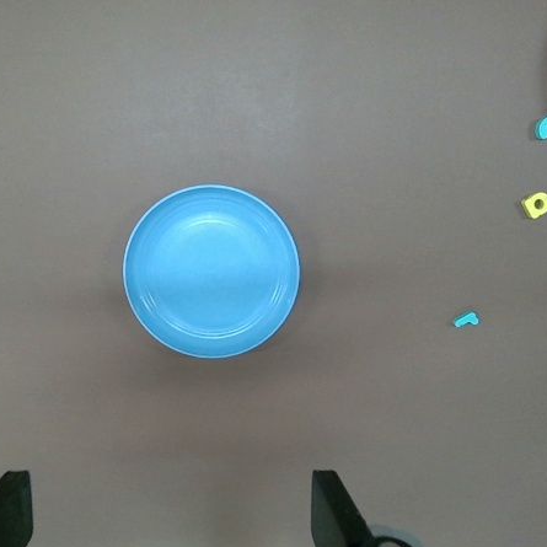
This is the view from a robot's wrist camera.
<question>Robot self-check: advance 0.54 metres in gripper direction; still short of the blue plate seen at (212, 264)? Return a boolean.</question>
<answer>False</answer>
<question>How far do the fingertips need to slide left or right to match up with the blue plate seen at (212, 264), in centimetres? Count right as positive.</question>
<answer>2.0</answer>
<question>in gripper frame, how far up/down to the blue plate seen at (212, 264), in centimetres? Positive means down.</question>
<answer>-6.9</answer>
